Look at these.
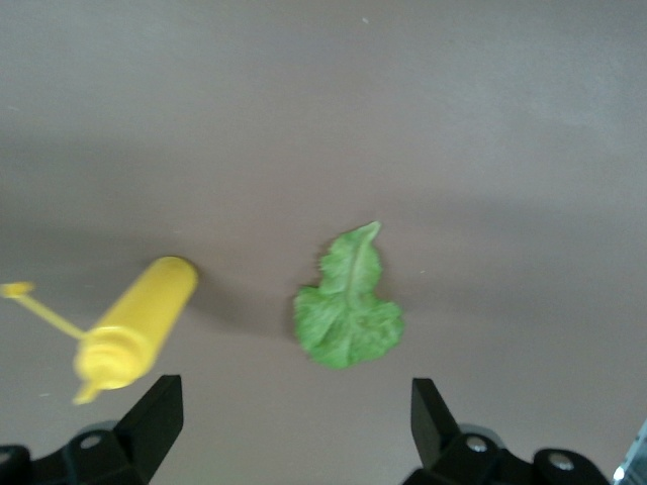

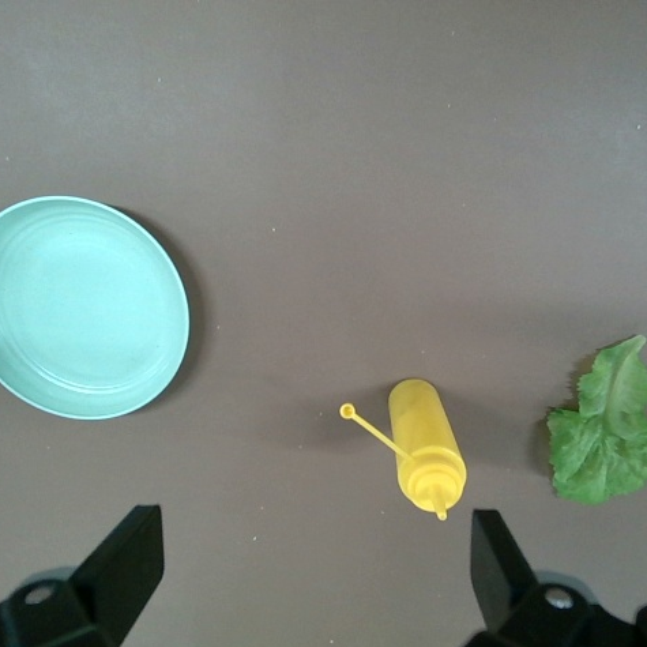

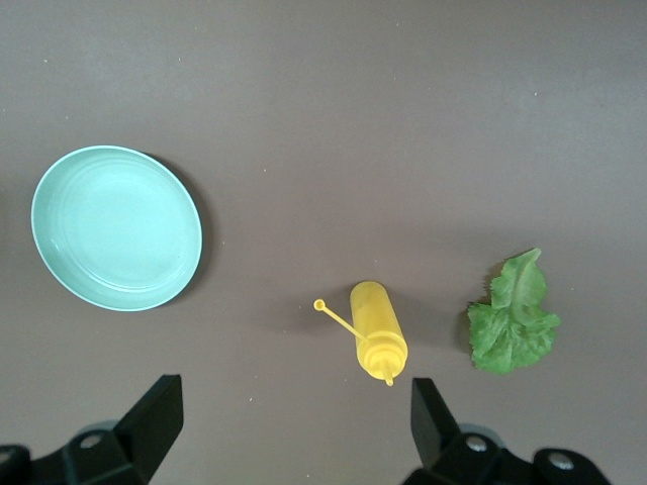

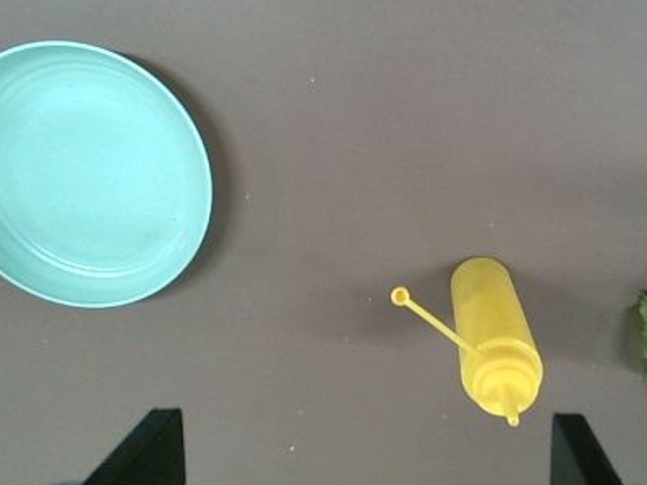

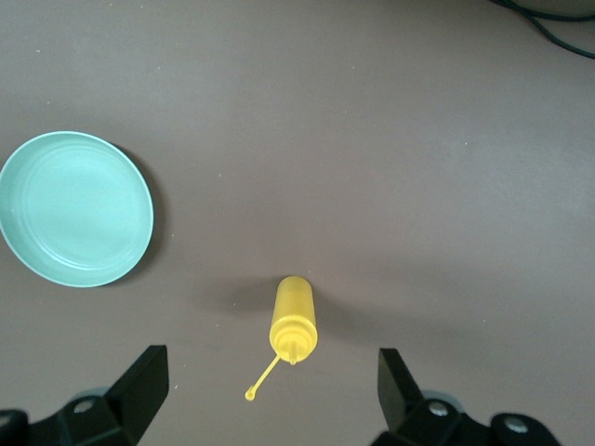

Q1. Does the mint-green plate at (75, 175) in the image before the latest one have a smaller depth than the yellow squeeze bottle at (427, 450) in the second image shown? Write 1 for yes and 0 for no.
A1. 0

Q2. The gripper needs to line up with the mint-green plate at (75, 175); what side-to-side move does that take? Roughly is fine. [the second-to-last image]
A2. Left: 10 inches

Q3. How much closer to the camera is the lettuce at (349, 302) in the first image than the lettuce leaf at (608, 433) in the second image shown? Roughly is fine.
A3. 3 inches

